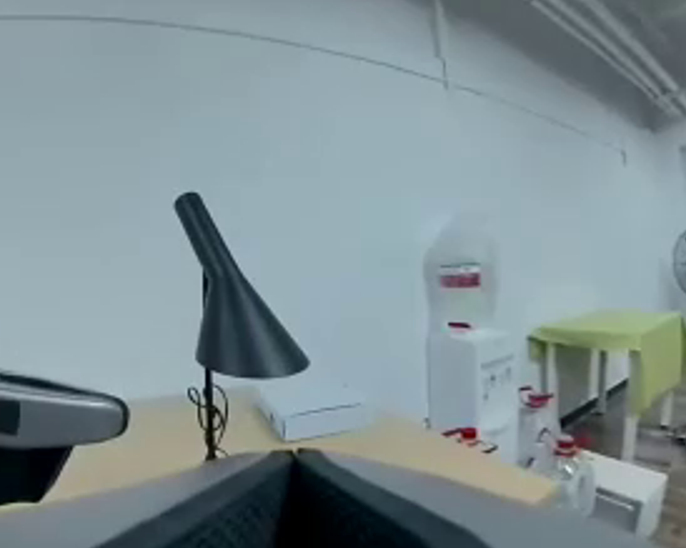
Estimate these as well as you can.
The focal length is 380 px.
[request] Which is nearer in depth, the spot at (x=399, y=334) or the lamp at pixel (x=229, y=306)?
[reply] the lamp at pixel (x=229, y=306)
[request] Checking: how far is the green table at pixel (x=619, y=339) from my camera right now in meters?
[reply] about 1.72 m
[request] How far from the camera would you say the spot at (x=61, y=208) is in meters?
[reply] about 1.03 m
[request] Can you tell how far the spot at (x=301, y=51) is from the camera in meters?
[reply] about 1.50 m
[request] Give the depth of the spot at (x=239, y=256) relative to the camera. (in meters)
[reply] about 1.33 m
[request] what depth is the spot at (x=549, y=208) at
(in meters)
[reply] about 2.33 m
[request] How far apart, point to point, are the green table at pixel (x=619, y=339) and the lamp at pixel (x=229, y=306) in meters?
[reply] about 2.02 m
